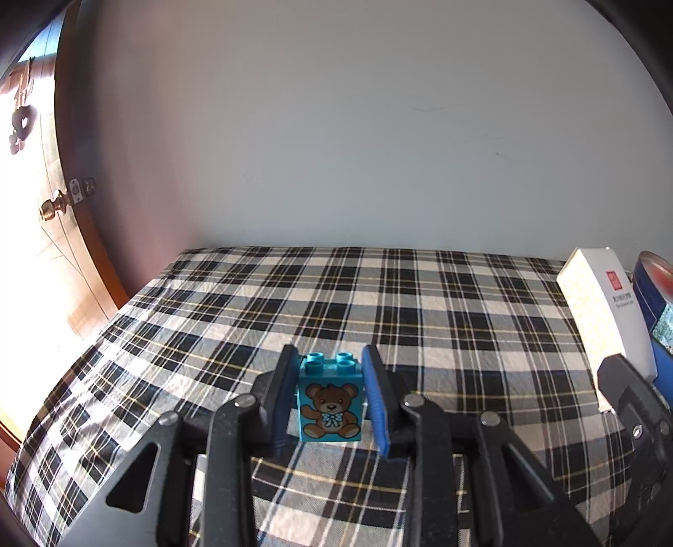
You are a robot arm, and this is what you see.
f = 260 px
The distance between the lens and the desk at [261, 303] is 0.271 m.
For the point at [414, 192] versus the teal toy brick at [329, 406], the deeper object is the point at [414, 192].
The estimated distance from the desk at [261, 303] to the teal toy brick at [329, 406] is 0.184 m.
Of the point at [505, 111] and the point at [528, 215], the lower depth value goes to the point at [505, 111].
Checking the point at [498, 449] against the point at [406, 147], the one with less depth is the point at [498, 449].
